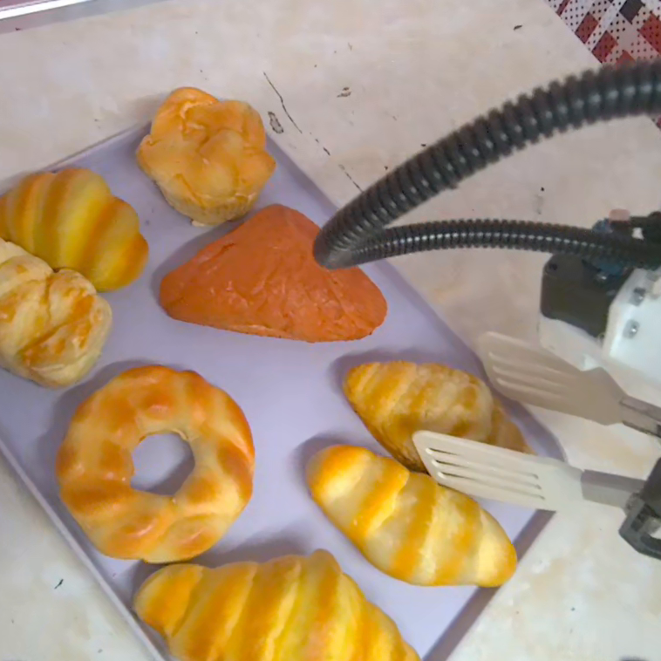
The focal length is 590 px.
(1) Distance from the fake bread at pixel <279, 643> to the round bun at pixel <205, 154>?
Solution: 27.5 centimetres
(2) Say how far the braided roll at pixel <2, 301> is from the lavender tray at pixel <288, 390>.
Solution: 16.9 centimetres
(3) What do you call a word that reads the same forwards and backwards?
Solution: A palindrome
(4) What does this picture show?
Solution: A robot gripper with slotted, spatula-like fingers reaches over a tray holding assorted bread and pastry pieces on a pale, marked surface.
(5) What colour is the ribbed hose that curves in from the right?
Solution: The ribbed hose is black.
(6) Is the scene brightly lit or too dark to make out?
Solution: The scene is brightly lit and easy to make out.
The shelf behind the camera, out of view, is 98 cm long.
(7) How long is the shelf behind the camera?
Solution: The shelf is 98 cm long.
